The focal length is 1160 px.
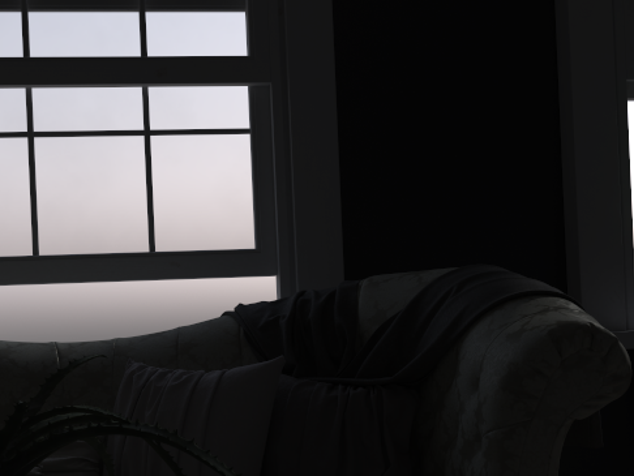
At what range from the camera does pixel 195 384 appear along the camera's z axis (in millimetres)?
3368

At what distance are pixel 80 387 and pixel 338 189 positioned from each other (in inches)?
51.3

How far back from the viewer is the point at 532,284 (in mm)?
3295

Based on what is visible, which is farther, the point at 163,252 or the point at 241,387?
the point at 163,252

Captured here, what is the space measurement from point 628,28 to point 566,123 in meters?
0.45

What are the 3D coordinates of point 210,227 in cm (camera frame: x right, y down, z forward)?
(-40, -4, 439)

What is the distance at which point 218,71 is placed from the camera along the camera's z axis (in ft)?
14.3

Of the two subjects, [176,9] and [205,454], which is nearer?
[205,454]

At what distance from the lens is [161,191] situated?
4.37 metres

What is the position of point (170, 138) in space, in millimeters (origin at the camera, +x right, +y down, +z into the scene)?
(-553, -370, 4391)

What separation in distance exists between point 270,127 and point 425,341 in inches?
53.2

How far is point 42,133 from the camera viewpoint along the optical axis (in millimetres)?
4303

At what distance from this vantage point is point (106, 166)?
4.34 m

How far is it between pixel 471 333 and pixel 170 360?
1022 mm

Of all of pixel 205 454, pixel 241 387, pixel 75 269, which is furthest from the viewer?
pixel 75 269

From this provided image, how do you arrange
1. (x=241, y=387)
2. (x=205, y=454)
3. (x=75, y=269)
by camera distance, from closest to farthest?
1. (x=205, y=454)
2. (x=241, y=387)
3. (x=75, y=269)

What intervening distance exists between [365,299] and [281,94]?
42.2 inches

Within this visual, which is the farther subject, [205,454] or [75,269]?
[75,269]

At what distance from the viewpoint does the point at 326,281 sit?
14.2ft

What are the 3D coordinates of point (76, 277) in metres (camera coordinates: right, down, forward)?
(-0.89, 0.14, 4.25)

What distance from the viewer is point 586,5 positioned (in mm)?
4624

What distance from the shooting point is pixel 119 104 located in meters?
4.37

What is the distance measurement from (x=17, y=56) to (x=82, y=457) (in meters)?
1.62
